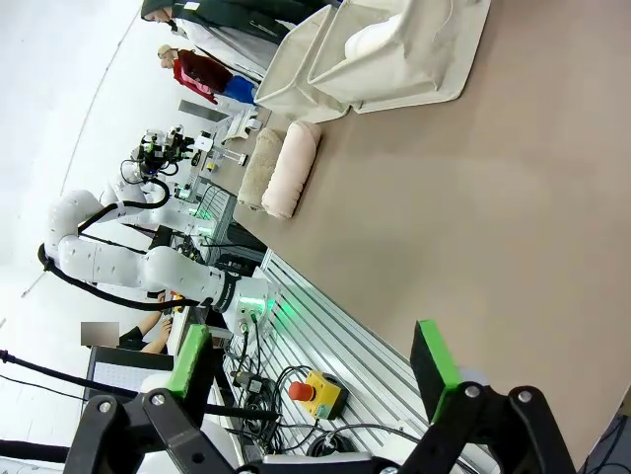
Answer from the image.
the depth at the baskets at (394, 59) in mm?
403
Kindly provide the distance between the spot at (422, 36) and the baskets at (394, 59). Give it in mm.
50
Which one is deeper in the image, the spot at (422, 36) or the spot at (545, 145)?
spot at (422, 36)
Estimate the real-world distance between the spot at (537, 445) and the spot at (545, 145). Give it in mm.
336
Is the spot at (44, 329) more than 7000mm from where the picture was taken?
no
